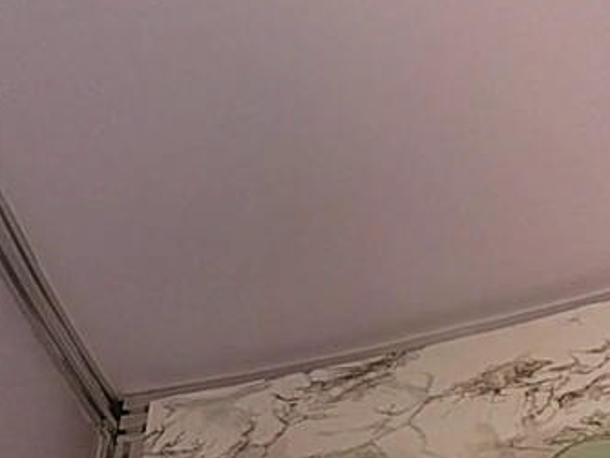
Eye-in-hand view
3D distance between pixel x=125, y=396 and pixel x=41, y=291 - 0.173 m
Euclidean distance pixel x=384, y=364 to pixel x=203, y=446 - 0.208 m
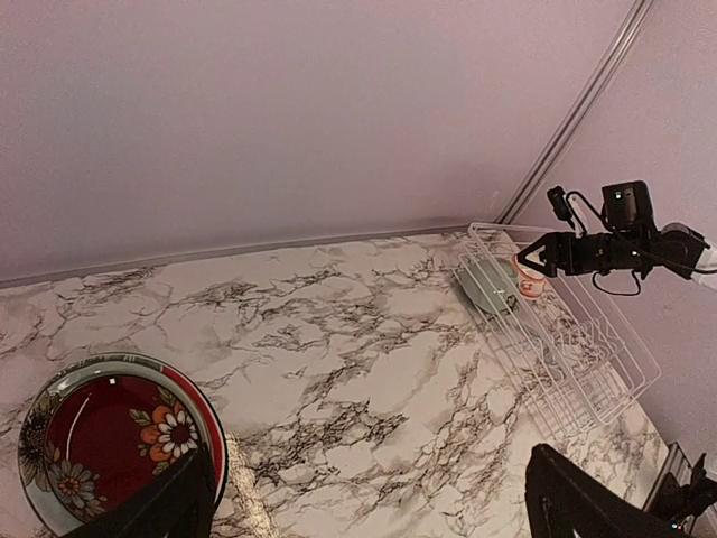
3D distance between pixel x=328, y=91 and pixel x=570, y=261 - 0.418 m
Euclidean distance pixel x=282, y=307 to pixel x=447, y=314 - 0.281 m
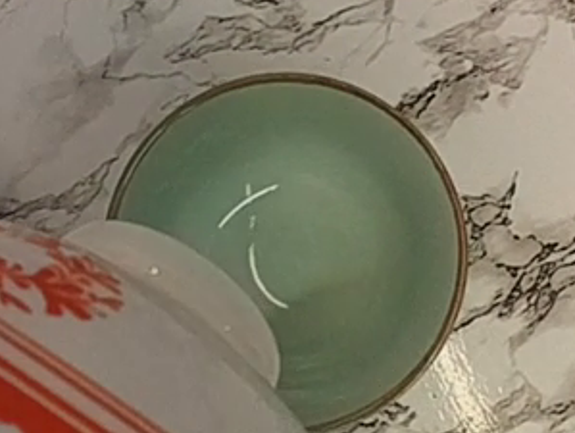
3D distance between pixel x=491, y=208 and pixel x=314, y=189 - 0.079 m
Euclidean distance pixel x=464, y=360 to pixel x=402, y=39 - 0.141 m
